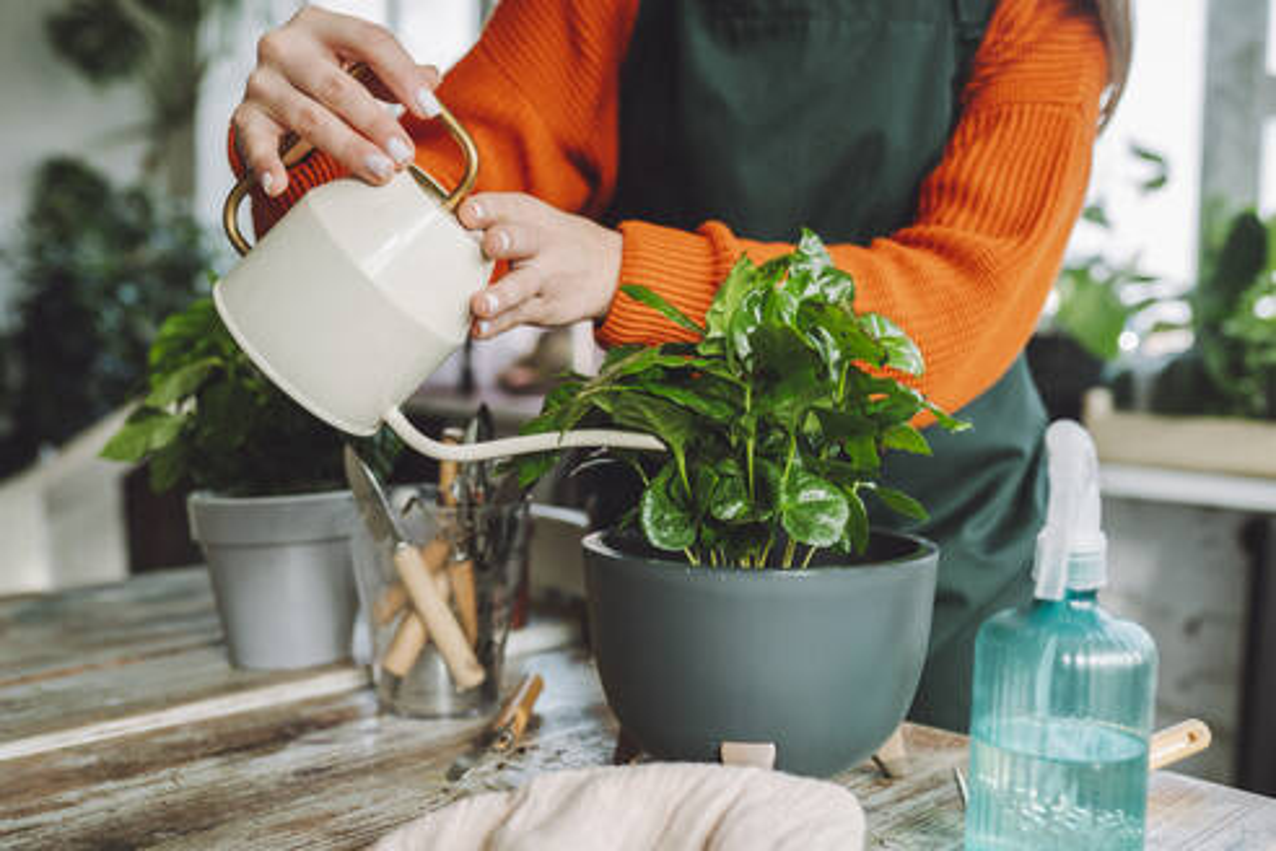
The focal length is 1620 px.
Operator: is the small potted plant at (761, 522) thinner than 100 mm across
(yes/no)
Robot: No.
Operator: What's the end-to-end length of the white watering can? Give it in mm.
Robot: 274 mm.
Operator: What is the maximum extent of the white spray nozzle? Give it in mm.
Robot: 89 mm.
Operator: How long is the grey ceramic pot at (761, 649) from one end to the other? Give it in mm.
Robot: 175 mm.
